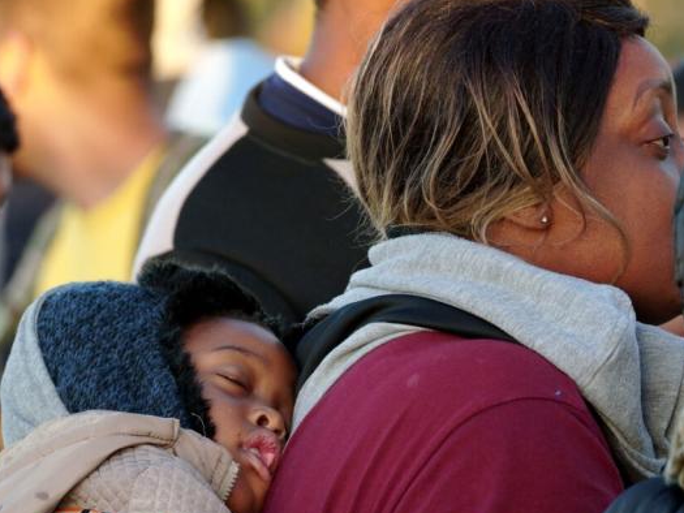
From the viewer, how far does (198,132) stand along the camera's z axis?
12.1 metres

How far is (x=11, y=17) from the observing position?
39.1 ft

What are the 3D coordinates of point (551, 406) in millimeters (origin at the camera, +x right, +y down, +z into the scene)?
(232, 166, 4051)

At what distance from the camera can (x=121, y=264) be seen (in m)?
11.1

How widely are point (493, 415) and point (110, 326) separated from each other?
95cm

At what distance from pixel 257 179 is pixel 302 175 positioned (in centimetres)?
10

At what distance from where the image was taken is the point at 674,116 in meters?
4.70

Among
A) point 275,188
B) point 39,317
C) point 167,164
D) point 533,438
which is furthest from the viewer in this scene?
point 167,164

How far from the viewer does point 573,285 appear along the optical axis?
14.1 ft

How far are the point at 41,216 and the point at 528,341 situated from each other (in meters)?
11.4

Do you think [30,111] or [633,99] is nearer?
[633,99]

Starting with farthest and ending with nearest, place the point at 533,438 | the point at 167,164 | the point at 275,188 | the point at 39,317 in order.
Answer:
the point at 167,164 > the point at 275,188 > the point at 39,317 > the point at 533,438

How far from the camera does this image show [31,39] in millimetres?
11848

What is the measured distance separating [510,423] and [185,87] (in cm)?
975

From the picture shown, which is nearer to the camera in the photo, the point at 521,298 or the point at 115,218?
the point at 521,298

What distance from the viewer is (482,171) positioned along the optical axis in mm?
4462

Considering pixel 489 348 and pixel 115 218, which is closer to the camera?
pixel 489 348

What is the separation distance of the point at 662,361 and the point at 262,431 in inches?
25.2

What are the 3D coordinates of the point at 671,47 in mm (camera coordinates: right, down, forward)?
(2435, -1545, 27140)

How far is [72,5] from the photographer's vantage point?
38.6 feet

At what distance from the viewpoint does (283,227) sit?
20.4 ft

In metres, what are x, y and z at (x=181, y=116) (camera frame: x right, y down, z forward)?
(-0.59, -0.51, 13.41)

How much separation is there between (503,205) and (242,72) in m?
8.92
